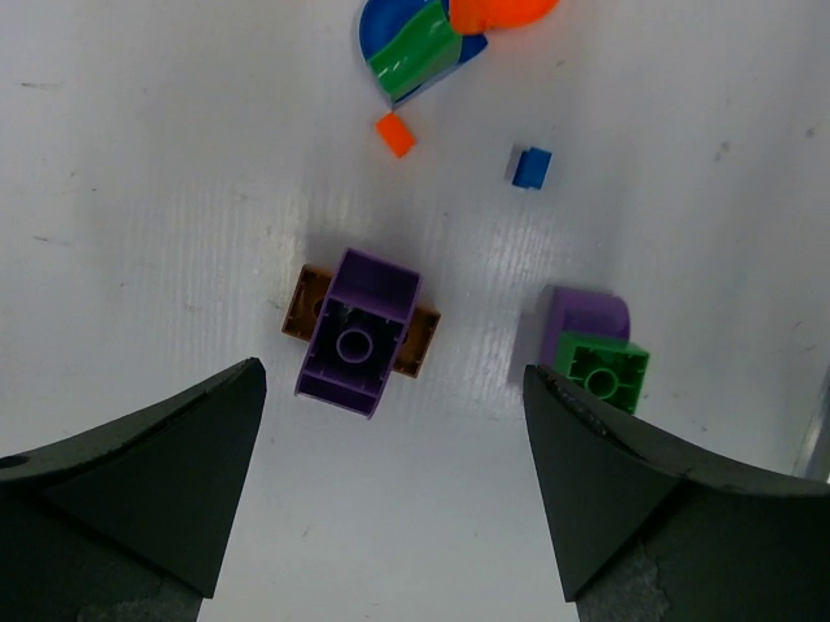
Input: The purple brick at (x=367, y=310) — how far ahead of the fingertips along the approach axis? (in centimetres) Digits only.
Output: 3.6
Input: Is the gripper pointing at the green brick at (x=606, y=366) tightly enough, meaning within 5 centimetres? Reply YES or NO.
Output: NO.
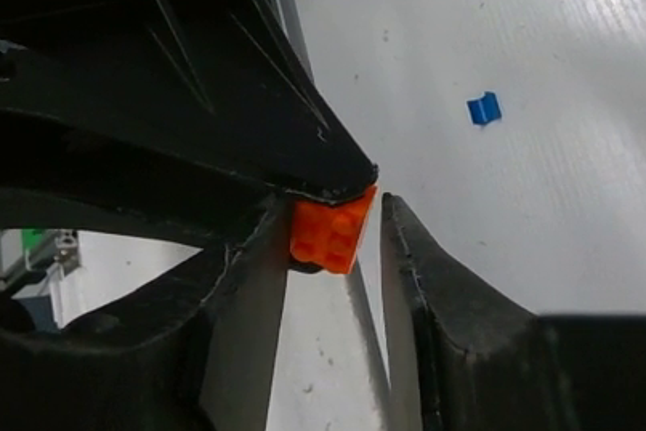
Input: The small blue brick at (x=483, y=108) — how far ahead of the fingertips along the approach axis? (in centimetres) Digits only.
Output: 17.7
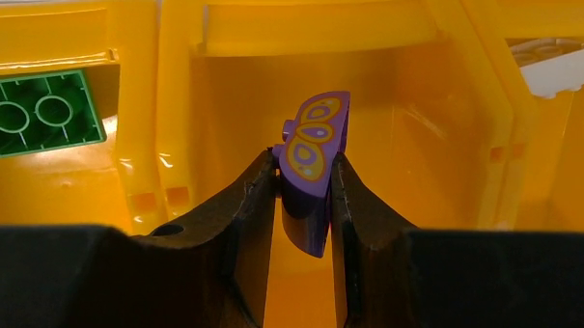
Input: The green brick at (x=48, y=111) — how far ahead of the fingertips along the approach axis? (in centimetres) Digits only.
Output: 1.4
